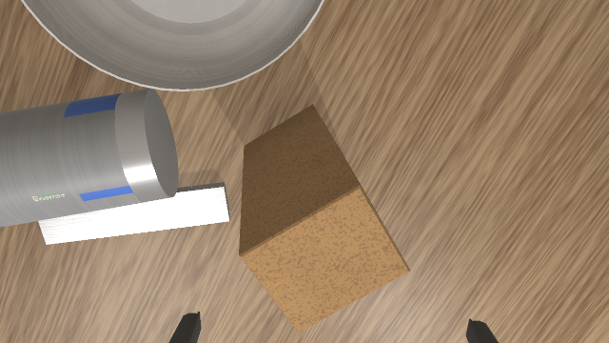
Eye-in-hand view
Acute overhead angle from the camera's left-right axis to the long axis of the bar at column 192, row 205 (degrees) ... 5
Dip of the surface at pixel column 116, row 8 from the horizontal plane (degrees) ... 34
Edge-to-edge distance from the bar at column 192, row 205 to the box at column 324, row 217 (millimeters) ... 25
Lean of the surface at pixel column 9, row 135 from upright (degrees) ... 43
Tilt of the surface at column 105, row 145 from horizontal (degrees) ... 23
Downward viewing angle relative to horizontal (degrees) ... 68
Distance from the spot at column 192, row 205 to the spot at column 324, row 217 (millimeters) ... 155
